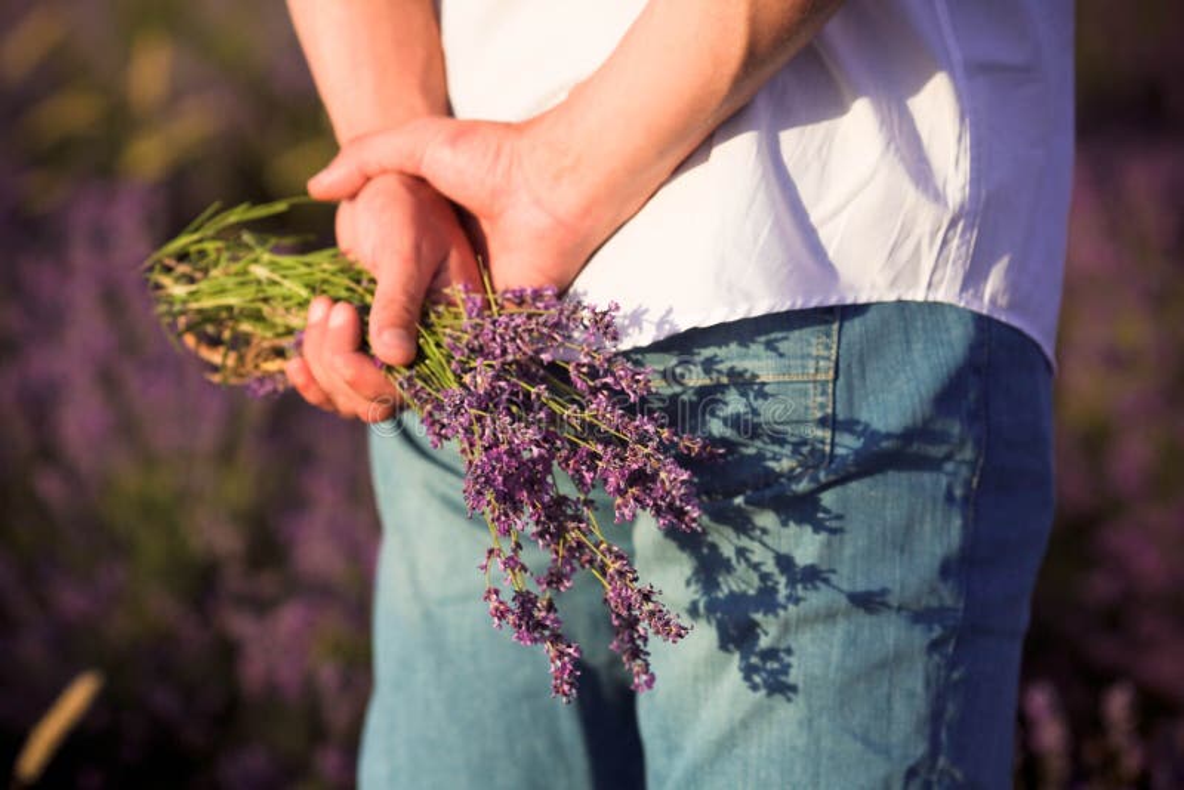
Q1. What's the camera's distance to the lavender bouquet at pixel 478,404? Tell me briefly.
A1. Close to 87.9 cm.

